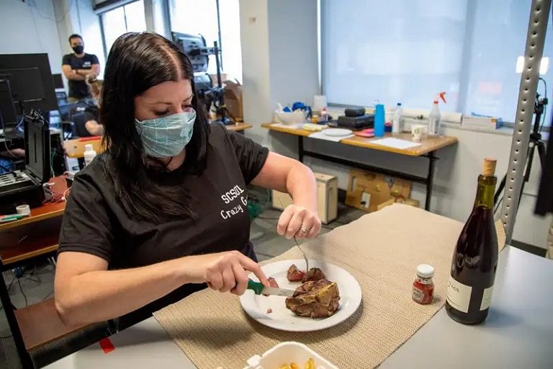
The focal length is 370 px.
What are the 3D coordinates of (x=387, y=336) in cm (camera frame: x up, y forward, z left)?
(-30, 73, -22)

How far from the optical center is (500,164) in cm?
251

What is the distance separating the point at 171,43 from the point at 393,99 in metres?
2.52

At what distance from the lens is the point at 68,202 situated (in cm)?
89

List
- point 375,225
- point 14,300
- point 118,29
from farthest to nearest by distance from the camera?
point 118,29 > point 14,300 > point 375,225

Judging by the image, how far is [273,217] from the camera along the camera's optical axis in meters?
3.37

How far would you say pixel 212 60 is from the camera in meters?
4.42

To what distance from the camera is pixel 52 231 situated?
6.03ft

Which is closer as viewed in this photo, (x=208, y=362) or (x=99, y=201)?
(x=208, y=362)

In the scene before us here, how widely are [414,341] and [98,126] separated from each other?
10.4ft

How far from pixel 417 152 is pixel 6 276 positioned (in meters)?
2.91

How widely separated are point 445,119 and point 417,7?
0.89 metres

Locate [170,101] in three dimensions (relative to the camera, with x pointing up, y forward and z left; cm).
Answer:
(22, 97, 28)

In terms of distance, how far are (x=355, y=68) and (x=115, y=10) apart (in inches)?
201

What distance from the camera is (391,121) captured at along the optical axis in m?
2.99

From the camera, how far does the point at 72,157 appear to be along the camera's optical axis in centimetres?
259

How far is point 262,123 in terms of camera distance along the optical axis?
3.57m

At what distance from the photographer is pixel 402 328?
0.76 m

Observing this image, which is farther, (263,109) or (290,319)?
(263,109)

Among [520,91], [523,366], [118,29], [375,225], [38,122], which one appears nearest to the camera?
[523,366]

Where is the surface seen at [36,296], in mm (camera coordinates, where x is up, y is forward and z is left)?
(-697, 2299, 1495)

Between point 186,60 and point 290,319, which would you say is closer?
point 290,319

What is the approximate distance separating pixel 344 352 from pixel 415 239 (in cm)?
54
